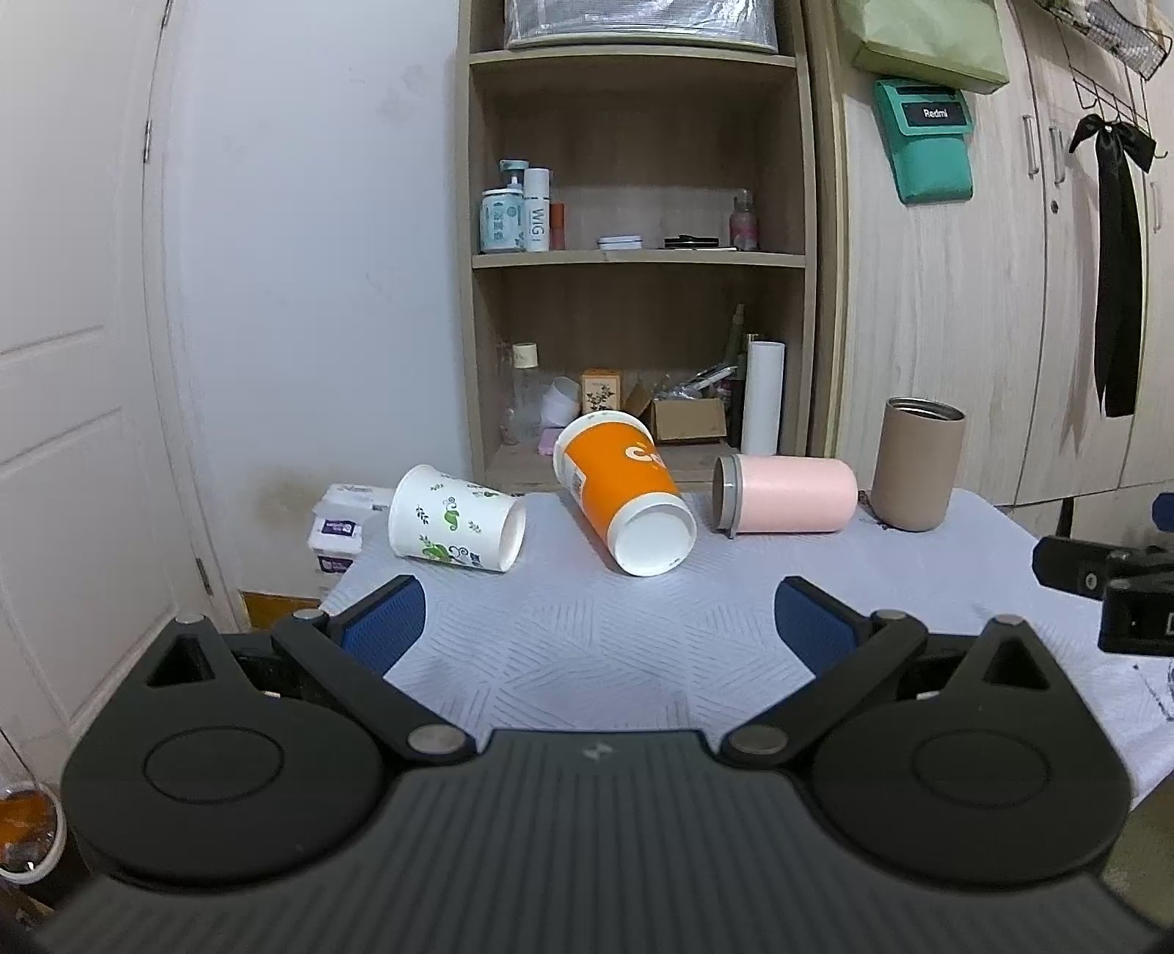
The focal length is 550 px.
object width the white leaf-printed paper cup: 6.0 centimeters
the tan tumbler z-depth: 39.9 centimeters
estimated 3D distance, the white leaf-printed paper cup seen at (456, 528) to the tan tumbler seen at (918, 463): 36.6 centimeters
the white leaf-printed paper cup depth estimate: 35.7 centimeters
